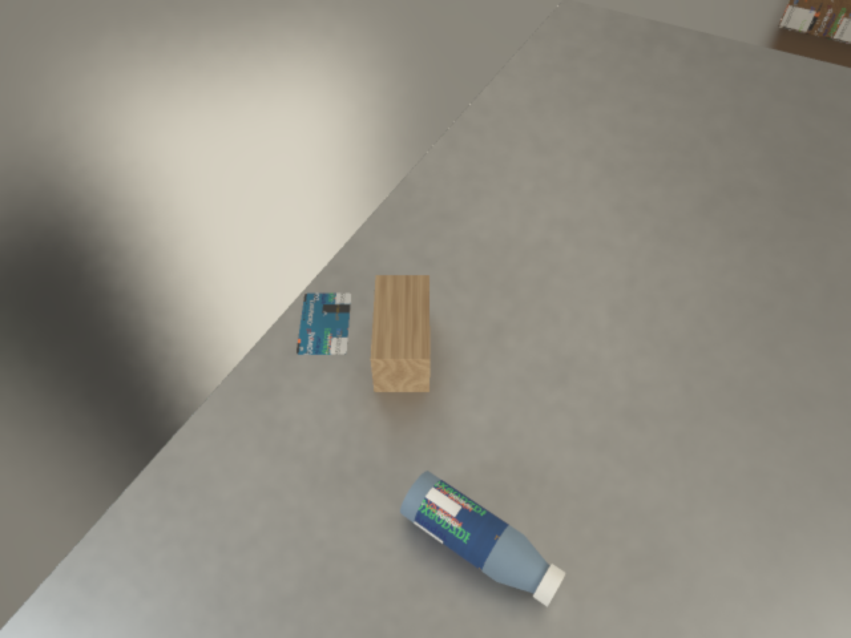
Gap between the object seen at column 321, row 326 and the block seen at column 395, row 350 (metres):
0.032
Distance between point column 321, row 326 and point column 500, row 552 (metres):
0.316
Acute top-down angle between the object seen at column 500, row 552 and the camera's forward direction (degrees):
55
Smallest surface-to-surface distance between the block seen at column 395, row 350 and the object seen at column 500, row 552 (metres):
0.099
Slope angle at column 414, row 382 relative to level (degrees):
90
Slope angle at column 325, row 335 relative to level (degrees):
0
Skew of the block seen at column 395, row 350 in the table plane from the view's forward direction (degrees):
1
